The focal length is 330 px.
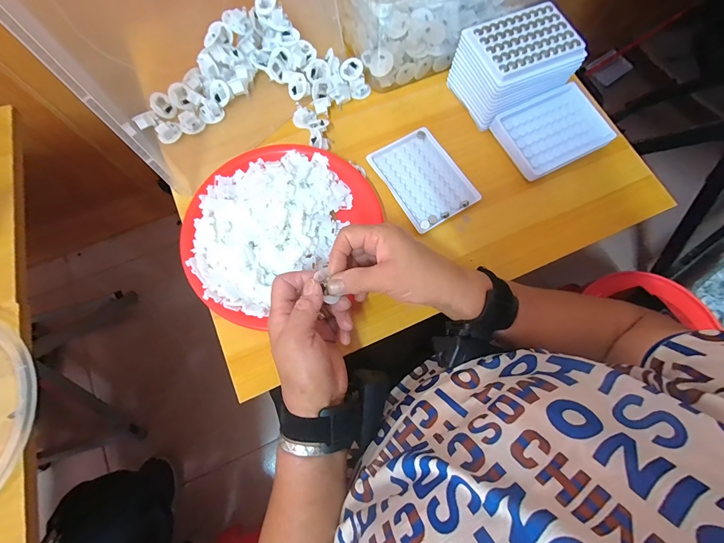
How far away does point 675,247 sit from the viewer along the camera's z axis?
2.395ft

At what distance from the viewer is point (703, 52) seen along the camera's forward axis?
0.951 m

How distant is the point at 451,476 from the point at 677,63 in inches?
55.95

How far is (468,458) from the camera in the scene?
21.2 centimetres

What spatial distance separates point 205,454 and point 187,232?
0.701m

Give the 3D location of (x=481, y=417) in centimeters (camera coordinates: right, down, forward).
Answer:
(8.4, 10.3, 22.9)

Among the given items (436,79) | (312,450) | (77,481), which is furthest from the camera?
(77,481)

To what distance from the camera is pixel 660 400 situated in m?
0.179

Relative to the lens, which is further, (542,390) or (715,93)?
(715,93)

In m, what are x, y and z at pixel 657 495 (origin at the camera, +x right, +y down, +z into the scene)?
(0.139, 0.106, 0.154)

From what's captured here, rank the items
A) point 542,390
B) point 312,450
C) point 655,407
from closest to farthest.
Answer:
1. point 655,407
2. point 542,390
3. point 312,450

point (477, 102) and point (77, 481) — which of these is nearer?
point (477, 102)

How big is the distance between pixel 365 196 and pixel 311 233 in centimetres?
8.2

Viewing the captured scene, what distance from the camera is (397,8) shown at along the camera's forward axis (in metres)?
0.433

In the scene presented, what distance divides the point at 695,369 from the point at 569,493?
0.124 metres

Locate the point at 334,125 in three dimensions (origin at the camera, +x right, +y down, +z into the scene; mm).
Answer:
(-38, -203, 451)

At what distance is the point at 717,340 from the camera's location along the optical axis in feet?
0.724

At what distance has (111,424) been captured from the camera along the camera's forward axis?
0.710 metres

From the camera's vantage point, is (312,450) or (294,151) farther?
(294,151)

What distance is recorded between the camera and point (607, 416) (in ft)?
0.629

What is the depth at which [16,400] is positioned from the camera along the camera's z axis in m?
0.345

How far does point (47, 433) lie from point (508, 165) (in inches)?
42.74

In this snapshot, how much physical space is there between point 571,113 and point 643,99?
0.983m
